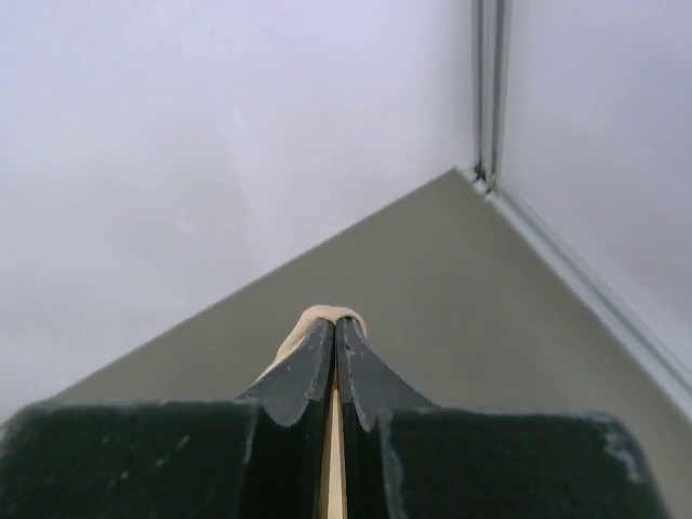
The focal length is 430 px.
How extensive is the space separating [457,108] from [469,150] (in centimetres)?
9.5

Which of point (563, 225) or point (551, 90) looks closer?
point (551, 90)

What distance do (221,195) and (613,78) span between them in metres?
0.421

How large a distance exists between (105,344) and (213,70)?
448mm

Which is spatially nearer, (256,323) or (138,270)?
(138,270)

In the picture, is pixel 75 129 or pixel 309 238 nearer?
pixel 75 129

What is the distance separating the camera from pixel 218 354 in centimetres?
61.2

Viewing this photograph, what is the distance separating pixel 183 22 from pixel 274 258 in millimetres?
353

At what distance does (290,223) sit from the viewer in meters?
0.601

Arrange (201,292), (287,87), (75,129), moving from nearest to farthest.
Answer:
(75,129) < (287,87) < (201,292)

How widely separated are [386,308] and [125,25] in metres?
0.420

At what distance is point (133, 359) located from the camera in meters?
0.647

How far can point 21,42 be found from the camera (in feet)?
1.045

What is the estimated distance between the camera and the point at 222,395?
1.900 ft

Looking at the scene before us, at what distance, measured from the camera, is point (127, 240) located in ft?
1.639

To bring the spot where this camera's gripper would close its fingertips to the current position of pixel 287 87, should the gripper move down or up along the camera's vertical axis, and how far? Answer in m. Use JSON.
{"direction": "up", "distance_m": 0.203}

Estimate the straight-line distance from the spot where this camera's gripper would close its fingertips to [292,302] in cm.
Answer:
48.0

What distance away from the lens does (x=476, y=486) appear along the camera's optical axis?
30mm

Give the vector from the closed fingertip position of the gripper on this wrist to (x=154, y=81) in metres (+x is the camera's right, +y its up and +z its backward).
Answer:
(-0.170, 0.184, -0.231)

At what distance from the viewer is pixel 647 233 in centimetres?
43.4

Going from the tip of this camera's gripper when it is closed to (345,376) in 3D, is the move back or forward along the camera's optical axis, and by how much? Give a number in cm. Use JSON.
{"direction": "back", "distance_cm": 5.7}

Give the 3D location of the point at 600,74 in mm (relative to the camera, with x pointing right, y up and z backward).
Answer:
(234, 174, -384)

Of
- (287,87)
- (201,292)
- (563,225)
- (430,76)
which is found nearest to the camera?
(287,87)

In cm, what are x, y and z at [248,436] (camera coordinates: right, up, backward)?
(-0.7, -1.3, -3.2)

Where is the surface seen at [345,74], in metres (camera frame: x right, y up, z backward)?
(0.000, 0.205, -0.457)

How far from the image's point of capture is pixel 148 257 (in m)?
0.535

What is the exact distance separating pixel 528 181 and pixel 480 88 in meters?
0.149
